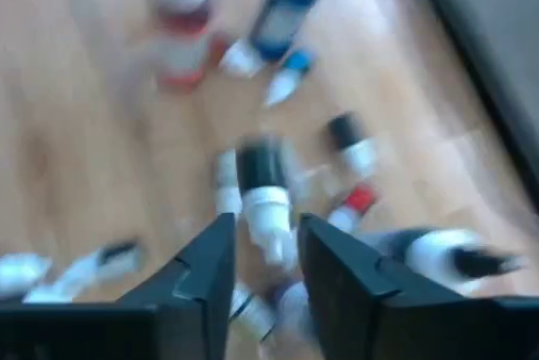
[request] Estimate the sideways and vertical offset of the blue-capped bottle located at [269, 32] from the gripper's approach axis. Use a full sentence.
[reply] Move the gripper 0.9 centimeters to the right and 6.4 centimeters up.
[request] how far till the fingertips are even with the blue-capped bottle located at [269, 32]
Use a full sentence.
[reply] For the fingertips to be even with the blue-capped bottle located at [269, 32], the arm must advance 16.5 centimeters.
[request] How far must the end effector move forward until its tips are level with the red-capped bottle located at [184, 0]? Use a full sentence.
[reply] In the gripper's forward direction, the gap from the tips to the red-capped bottle located at [184, 0] measures 9.8 centimeters.
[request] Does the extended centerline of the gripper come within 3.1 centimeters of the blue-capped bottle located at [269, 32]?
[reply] No
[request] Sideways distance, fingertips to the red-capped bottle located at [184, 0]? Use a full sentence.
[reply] To line the gripper up with the red-capped bottle located at [184, 0], it needs to move 3.9 centimeters to the left.
